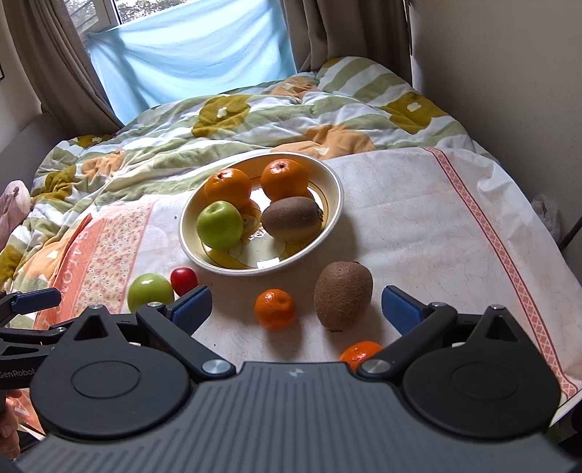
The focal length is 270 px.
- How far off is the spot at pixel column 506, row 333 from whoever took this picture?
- Roughly 6.3 centimeters
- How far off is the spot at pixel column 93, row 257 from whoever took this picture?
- Roughly 36.0 centimeters
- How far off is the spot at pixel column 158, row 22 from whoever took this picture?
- Roughly 106.4 centimeters
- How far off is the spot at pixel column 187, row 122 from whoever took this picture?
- Roughly 101.5 centimeters
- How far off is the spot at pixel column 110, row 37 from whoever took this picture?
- Roughly 103.2 centimeters
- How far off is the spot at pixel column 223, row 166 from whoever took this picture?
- Roughly 75.7 centimeters
